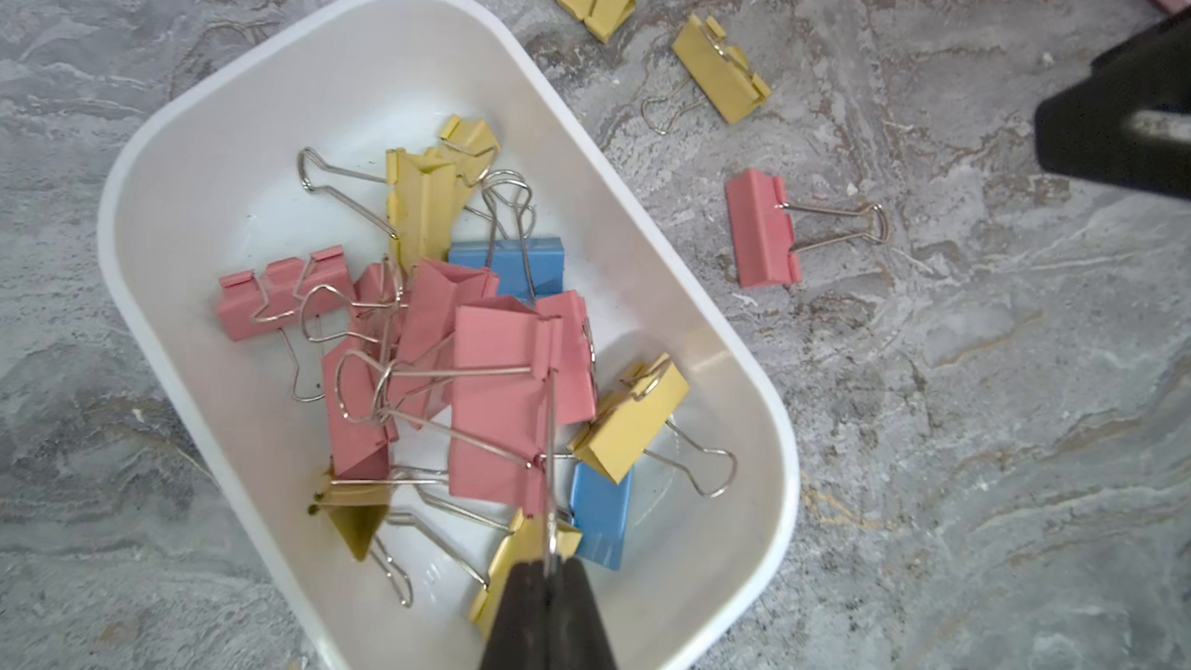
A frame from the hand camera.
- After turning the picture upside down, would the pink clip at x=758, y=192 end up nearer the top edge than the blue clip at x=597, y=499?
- no
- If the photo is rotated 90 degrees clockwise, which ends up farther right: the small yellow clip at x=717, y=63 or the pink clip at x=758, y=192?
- the small yellow clip
